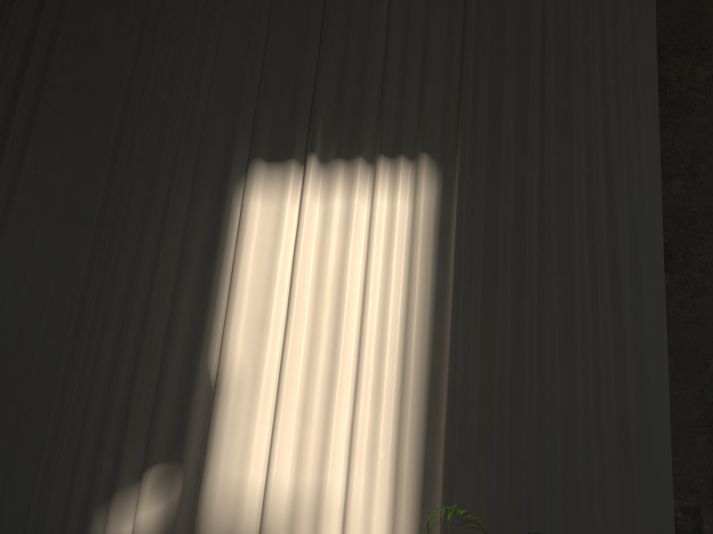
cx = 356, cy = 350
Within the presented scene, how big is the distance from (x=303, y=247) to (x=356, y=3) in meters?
2.61

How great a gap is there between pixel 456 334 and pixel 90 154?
13.8 ft

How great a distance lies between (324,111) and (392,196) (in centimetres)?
115

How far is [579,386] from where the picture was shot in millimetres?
4591

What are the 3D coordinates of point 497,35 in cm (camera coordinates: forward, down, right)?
(557, -286, 128)

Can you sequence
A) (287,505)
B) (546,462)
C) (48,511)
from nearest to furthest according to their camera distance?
(546,462) → (287,505) → (48,511)

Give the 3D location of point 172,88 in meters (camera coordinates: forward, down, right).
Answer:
(6.21, -2.65, -1.87)

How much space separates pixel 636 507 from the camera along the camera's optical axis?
4.32 meters

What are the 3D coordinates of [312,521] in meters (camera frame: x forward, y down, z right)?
(4.78, 1.35, -0.34)

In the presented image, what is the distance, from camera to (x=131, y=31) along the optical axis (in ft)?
21.6

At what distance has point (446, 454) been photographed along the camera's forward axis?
4.61 m

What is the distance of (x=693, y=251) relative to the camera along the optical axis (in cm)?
485

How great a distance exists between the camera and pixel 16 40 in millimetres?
6964

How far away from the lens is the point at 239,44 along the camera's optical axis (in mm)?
6221

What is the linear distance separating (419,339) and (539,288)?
103 cm

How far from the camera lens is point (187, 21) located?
6405 millimetres

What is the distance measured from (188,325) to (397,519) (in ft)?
8.26

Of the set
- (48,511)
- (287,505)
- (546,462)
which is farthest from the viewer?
(48,511)

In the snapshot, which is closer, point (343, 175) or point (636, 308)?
point (636, 308)

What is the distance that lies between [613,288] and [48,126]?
5866 mm

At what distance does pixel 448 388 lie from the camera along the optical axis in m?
4.74

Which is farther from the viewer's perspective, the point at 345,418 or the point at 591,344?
the point at 345,418

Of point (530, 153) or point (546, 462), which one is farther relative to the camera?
point (530, 153)
